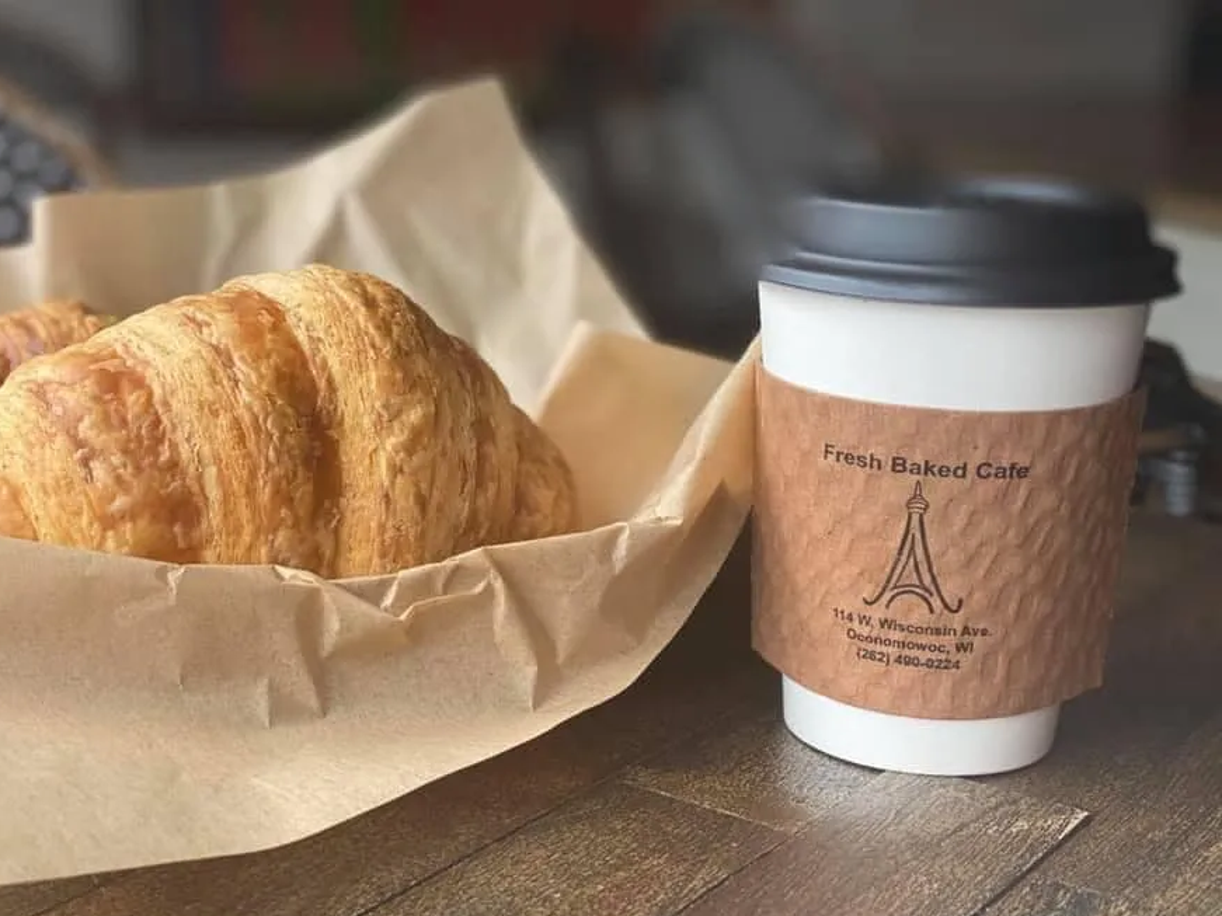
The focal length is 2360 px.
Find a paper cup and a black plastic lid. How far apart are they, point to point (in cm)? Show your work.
Paper cup: at (954, 362), depth ≈ 50.0 cm
Black plastic lid: at (974, 243), depth ≈ 48.9 cm
Offset across the image ≈ 2.4 cm
Depth offset = 50.0 − 48.9 = 1.1 cm
Straight-line distance = √(offset across the image² + depth offset²) = √(2.4² + 1.1²) = 2.6 cm
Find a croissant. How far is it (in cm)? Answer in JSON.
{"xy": [260, 439], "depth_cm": 52.9}
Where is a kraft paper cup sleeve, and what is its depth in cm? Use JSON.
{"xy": [939, 549], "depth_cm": 51.2}
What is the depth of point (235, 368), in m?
0.533
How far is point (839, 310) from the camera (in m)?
0.508
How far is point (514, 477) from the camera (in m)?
0.577
